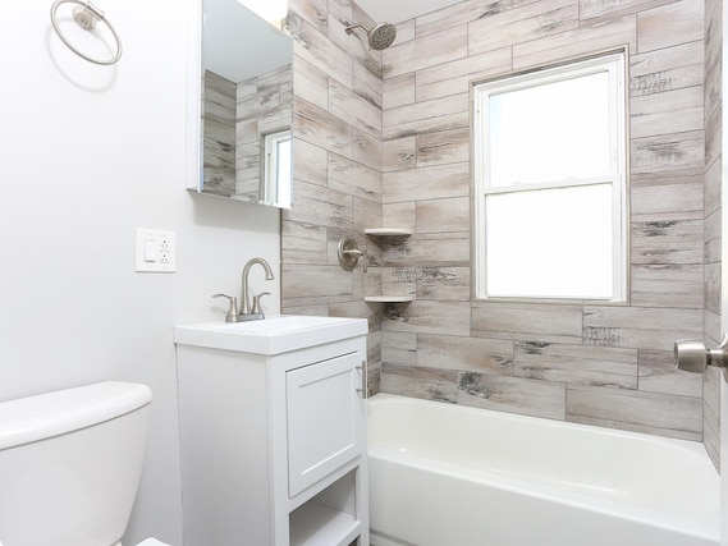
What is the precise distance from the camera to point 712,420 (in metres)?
1.55

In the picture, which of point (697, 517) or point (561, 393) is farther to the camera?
point (561, 393)

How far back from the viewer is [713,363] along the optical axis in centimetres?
62

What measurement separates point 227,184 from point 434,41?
5.29ft

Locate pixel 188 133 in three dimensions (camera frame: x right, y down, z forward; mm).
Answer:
(-592, -472, 1401)

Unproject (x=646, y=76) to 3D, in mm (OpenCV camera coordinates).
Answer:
(1261, -879, 1833)

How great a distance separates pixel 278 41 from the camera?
5.62 ft

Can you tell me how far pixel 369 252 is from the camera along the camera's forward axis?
2.42 metres

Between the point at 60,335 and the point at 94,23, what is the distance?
2.78ft

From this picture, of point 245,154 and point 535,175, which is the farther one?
point 535,175

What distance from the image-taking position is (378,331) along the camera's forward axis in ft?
8.24

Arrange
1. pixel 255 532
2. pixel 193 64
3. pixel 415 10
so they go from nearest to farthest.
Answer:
pixel 255 532, pixel 193 64, pixel 415 10

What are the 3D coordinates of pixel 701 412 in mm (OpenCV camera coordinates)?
(1431, 590, 1740)

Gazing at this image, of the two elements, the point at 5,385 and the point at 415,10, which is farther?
the point at 415,10

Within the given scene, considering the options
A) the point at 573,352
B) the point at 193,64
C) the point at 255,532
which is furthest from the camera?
the point at 573,352

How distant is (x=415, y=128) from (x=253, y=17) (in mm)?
1116

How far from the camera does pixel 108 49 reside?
3.90 feet

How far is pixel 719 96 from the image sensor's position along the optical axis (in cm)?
143

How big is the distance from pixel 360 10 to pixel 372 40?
17.8 inches

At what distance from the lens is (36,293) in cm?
104

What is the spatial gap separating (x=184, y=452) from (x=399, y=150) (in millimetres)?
1918

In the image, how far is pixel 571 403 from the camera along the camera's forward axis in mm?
2000

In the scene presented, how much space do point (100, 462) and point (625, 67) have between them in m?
2.44
